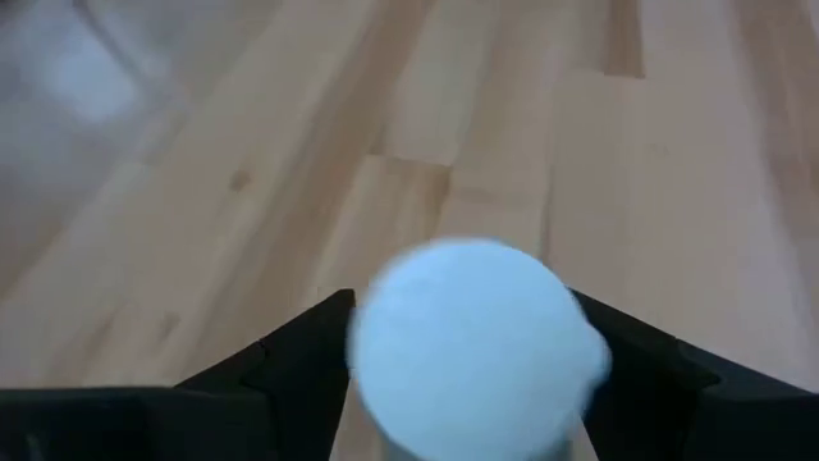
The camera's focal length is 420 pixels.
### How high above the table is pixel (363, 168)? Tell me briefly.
Measured up from the table, pixel (363, 168) is at 0.0 cm.

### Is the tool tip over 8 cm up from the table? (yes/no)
No

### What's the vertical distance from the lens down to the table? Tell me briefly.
The lens's height over the table is 14.8 cm.

